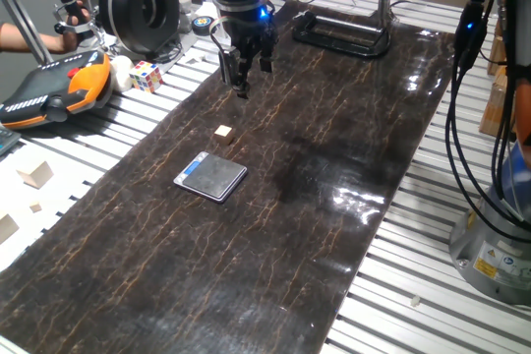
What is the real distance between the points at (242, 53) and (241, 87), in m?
0.062
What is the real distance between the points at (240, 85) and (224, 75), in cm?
3.7
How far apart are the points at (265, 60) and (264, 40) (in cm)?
6.9
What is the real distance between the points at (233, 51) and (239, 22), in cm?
5.0
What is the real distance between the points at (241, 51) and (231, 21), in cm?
5.3
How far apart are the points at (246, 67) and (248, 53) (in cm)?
2.3
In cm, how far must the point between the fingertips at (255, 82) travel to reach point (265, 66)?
4.3
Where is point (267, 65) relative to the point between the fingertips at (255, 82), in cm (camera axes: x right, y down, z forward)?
2.2, -3.5, 1.5
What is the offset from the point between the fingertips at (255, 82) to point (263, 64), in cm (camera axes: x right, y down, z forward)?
1.3, -3.8, 1.9
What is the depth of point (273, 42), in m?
0.839
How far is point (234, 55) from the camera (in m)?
0.733
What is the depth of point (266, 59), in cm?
85.1
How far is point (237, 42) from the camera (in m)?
0.742
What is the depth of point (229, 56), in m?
0.729
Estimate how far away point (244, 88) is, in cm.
79.7
